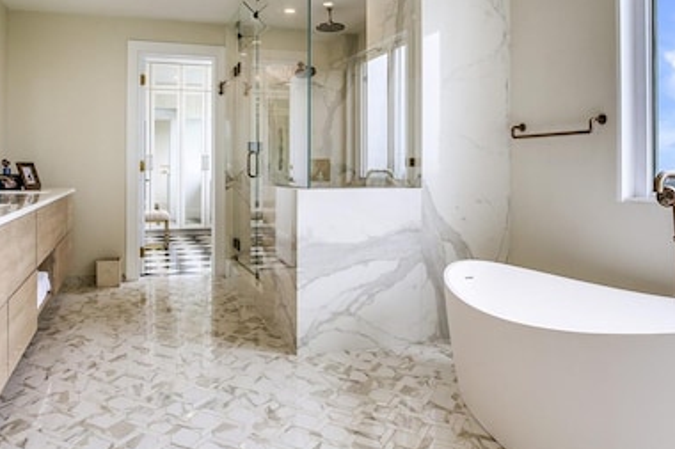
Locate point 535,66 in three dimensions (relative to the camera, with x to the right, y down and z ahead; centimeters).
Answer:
(116, -95, 290)

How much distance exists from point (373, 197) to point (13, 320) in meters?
1.90

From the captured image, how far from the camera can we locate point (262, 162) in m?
3.58

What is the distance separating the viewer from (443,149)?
3009 millimetres

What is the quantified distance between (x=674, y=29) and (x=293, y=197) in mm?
2028

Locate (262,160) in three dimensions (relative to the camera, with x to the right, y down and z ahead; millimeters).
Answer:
(-586, -494, 3583)

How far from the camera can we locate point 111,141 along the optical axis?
413 cm

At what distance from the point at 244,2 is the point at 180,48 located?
88cm

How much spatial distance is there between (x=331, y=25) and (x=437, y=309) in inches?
74.8

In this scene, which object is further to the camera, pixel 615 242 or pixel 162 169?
pixel 162 169

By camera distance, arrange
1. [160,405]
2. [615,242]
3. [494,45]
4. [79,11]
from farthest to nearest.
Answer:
[79,11] > [494,45] > [615,242] > [160,405]

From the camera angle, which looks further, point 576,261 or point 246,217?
point 246,217

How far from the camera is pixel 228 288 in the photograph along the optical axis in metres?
4.21

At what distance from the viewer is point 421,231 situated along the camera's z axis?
302 cm

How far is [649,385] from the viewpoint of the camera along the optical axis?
149cm

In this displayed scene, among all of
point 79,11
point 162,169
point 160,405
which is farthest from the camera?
point 162,169

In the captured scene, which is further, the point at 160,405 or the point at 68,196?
the point at 68,196

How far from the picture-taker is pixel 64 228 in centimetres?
334

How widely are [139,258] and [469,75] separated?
321 cm

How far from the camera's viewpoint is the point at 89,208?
163 inches

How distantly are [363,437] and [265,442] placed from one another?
0.39 m

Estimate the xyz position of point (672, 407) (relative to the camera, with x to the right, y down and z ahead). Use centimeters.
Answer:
(90, 48, 146)

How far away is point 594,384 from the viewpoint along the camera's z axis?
62.7 inches
